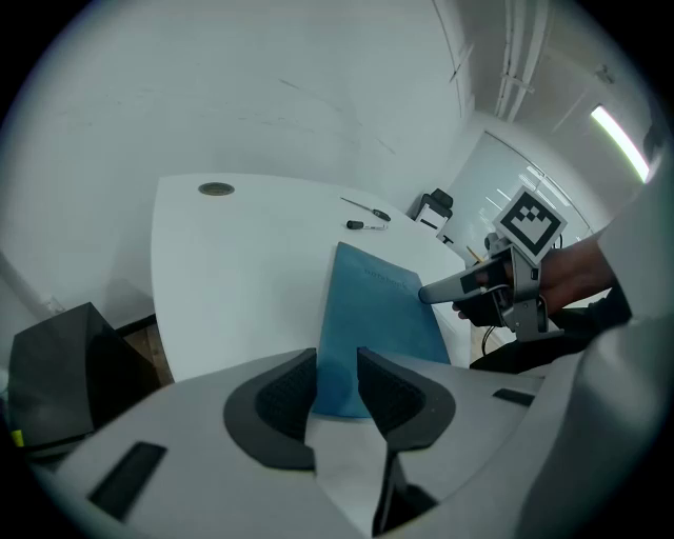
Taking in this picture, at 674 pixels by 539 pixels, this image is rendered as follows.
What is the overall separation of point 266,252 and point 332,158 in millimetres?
778

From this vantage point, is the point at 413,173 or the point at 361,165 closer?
the point at 361,165

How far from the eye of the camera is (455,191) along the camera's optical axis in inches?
80.33

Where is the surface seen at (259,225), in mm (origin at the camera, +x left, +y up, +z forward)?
(111, 64, 209)

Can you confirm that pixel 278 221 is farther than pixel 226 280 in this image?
Yes

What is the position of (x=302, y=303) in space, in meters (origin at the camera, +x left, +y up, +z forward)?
(0.033, -0.031, 0.147)

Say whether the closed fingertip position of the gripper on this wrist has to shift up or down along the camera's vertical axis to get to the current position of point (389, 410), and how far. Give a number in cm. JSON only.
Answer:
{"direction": "down", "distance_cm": 2.3}

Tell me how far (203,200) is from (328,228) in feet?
0.71

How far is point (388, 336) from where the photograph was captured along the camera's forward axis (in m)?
0.14

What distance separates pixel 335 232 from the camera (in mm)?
283

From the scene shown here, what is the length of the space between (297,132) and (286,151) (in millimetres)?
89

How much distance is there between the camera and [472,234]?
6.802 ft

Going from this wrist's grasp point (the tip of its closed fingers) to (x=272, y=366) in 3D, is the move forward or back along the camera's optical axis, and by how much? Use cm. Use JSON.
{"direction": "back", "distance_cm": 3.4}

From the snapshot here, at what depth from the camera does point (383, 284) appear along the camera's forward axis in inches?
7.65

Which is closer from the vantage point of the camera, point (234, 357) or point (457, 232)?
point (234, 357)

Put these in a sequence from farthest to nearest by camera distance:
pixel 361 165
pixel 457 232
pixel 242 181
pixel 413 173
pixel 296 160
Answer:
pixel 457 232, pixel 413 173, pixel 361 165, pixel 296 160, pixel 242 181

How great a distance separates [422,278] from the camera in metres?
0.29

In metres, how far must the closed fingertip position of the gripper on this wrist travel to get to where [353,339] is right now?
0.03

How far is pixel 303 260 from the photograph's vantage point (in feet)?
0.63

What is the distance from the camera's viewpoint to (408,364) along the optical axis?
80 millimetres

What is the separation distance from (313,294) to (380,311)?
0.07 m

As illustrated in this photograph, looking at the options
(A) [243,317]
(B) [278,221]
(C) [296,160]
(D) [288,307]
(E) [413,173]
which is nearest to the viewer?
(A) [243,317]

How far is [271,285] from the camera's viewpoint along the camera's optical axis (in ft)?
0.48

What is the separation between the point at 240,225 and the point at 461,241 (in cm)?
299.4

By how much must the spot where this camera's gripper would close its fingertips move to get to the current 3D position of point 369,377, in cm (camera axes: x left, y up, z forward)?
(-1.2, -1.6, -1.9)

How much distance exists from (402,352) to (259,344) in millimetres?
127

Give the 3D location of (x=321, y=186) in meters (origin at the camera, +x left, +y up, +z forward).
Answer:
(0.054, 0.284, 0.500)
